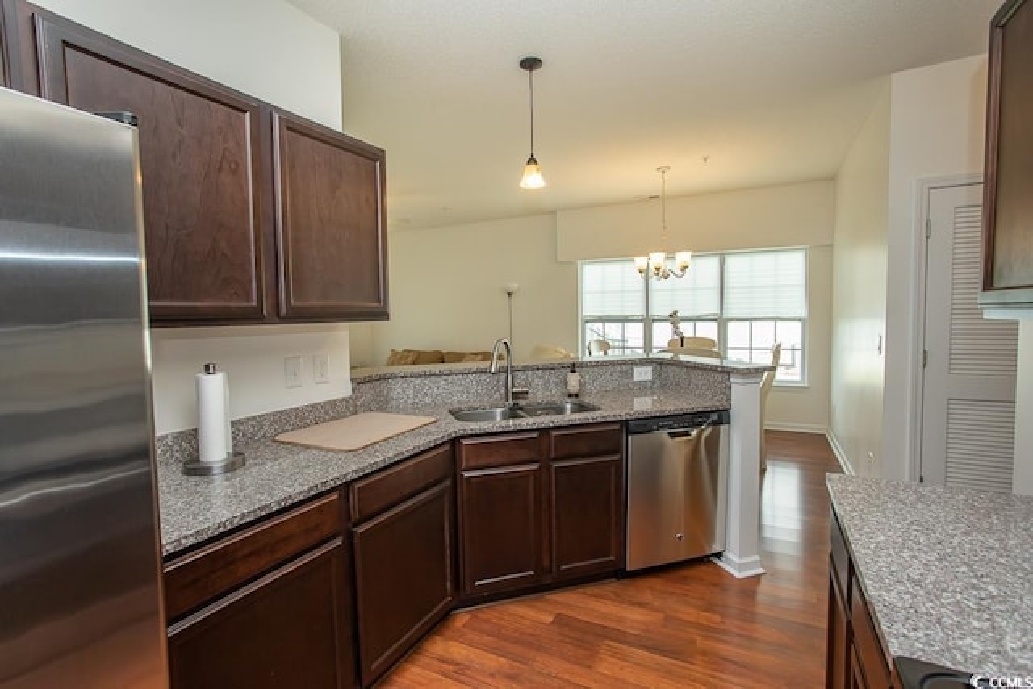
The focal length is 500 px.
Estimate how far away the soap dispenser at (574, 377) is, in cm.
298.2
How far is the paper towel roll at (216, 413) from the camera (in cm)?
162.6
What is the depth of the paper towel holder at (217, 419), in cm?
161.3
